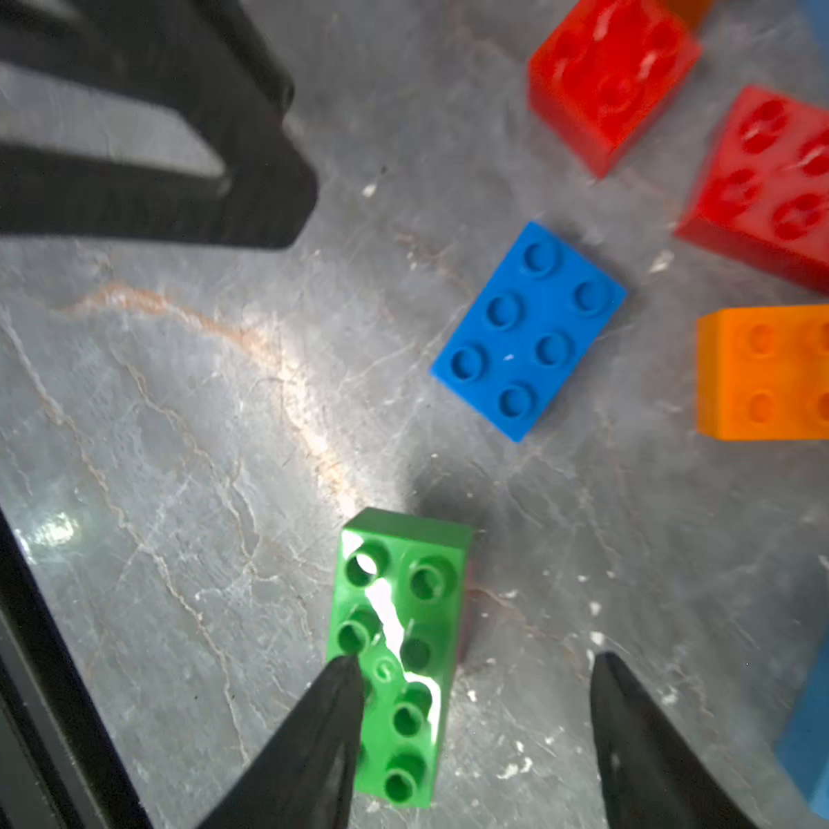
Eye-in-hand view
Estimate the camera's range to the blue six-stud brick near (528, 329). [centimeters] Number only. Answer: 12.6
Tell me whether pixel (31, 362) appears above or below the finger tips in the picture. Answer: above
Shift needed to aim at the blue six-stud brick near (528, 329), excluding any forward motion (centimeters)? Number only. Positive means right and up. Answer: +1.4, +5.1
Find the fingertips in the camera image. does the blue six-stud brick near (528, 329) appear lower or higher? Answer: higher
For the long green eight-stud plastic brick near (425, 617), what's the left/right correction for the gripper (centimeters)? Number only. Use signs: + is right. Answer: -1.3
